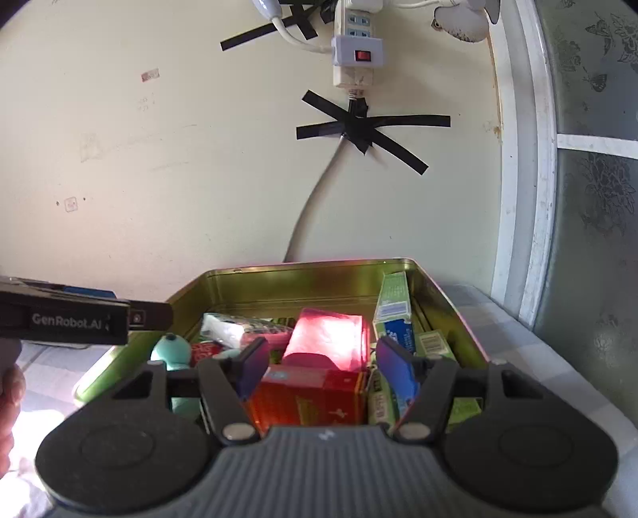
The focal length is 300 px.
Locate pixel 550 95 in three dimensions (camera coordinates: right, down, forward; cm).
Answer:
(33.9, -27.2, 29.1)

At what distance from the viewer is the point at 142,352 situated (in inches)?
8.99

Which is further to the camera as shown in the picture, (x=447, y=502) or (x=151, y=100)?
(x=151, y=100)

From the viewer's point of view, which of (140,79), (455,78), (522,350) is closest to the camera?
(522,350)

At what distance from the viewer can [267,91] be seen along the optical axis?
0.340 meters

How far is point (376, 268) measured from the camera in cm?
38.6

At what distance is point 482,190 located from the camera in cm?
42.3

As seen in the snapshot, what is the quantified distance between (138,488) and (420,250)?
0.453m

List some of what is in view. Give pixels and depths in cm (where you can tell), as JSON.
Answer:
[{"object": "taped cable", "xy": [359, 124]}, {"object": "green toothpaste box", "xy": [393, 307], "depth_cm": 23.6}, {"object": "red box", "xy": [331, 339], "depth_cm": 24.1}, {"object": "teal plush bear", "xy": [172, 351], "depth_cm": 19.7}, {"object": "open gold tin", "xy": [303, 267], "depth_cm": 39.1}, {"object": "power strip", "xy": [358, 49], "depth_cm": 27.7}]

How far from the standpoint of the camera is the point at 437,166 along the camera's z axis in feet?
1.321

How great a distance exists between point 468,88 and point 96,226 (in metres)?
0.630

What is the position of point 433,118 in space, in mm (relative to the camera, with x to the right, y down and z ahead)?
(157, -230, 376)

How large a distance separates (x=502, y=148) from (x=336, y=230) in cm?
31.2

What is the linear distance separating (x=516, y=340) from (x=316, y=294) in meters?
0.263

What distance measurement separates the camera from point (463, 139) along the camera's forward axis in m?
0.391

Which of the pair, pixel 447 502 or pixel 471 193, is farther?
pixel 471 193

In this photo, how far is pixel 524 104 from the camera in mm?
333

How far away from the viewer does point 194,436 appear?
2.02 inches
